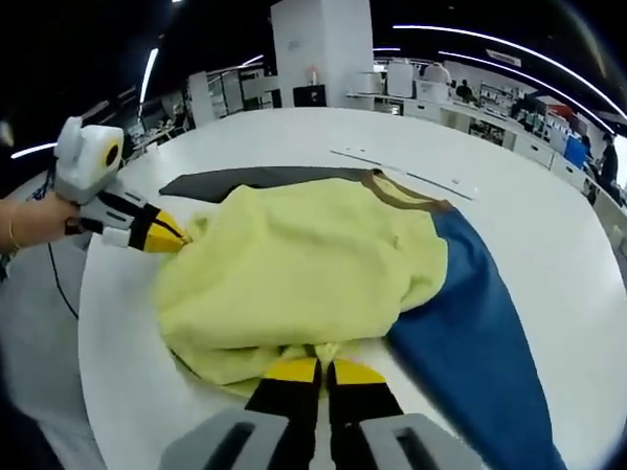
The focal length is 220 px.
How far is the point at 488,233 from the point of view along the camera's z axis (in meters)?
0.215

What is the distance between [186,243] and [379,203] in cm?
22.8

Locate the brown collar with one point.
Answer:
(404,197)

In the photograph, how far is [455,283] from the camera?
0.530 ft

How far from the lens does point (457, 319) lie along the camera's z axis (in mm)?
136

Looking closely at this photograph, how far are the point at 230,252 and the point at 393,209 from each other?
0.183m

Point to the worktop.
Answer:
[540,228]

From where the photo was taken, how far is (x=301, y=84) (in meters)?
2.394

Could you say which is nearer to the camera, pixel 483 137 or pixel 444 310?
pixel 444 310

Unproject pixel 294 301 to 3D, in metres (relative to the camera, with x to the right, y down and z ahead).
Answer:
(-0.012, 0.041, 0.130)

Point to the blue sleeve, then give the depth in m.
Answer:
[467, 331], 0.127 m

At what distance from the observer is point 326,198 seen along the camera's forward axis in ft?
0.907

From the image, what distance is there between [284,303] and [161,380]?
133mm

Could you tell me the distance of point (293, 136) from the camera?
59.6 cm

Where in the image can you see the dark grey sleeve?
[248,180]

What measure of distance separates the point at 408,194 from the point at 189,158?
0.665 meters

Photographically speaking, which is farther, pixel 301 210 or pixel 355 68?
pixel 355 68

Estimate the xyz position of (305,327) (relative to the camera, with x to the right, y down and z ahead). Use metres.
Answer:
(-0.005, 0.051, 0.115)

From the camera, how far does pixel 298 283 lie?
0.470ft

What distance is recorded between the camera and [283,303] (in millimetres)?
130

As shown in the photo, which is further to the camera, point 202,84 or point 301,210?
point 202,84
